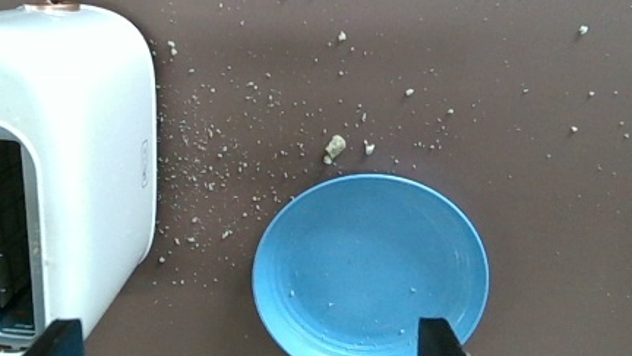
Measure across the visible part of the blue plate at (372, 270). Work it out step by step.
Physical size: about 19.7 cm
Edge pixels: (275, 340), (463, 213)
Size in the image = sqrt((463 - 275)^2 + (340 - 213)^2) = 227 px
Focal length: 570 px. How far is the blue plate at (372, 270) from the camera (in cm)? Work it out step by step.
Distance from the camera = focal length * physical size / size in the image = 570 * 19.7 / 227 = 49.5 cm
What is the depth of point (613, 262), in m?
0.484
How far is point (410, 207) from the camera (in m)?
0.469
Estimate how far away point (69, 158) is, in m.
0.324
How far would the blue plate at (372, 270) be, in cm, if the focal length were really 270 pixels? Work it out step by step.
Distance from the camera = focal length * physical size / size in the image = 270 * 19.7 / 227 = 23.4 cm
